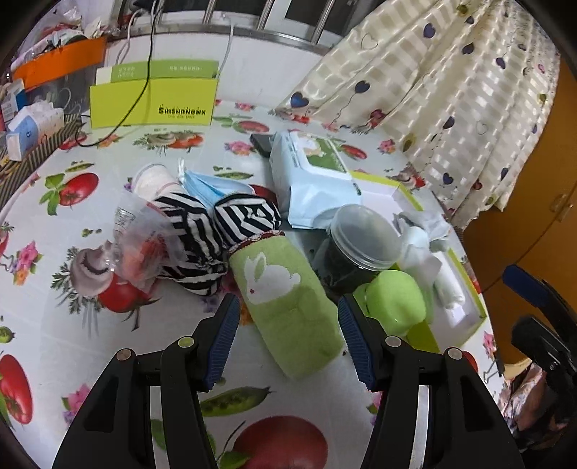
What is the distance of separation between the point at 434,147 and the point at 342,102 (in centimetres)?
42.5

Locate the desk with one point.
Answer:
(54,332)

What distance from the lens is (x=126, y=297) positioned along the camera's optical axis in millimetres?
140

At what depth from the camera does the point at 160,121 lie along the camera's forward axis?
0.327m

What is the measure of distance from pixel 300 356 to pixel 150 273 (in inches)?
4.59

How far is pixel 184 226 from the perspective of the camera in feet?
0.480

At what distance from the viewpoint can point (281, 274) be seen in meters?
0.160

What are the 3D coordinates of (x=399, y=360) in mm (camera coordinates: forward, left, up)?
(63, -40, -42)

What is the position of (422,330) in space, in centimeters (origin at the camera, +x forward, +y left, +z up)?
(17.5, -13.2, -8.6)

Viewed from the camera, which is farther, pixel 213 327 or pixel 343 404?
pixel 343 404

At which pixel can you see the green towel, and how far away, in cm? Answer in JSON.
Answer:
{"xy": [288, 307], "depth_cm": 15.1}

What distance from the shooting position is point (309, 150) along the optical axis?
0.242 meters

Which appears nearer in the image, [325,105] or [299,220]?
[299,220]

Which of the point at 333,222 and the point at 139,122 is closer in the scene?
the point at 333,222

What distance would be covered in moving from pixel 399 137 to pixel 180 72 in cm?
64.2

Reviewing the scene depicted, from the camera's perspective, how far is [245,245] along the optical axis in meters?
0.165

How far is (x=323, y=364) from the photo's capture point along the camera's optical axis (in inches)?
5.27

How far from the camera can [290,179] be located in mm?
211

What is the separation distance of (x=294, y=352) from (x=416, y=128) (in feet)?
2.364
